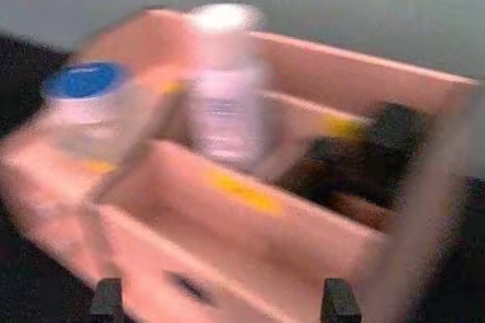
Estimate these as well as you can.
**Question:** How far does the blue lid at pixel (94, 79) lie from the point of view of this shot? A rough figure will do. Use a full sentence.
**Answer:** The scene depth at the blue lid at pixel (94, 79) is 33cm.

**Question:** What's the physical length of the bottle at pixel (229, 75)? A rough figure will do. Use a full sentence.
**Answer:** The longest measurement of the bottle at pixel (229, 75) is around 10cm.

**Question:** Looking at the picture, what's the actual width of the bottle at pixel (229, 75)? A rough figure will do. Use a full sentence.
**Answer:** The bottle at pixel (229, 75) has a width of 4cm.

